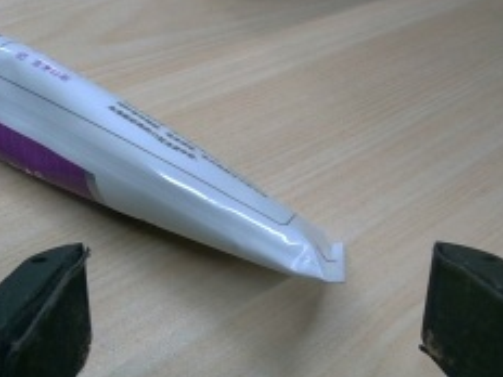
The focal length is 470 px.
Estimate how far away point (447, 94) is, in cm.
21.4
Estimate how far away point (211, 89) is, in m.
0.195
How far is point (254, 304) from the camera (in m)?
0.143
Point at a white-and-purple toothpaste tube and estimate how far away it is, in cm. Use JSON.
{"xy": [55, 124], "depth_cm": 14.1}
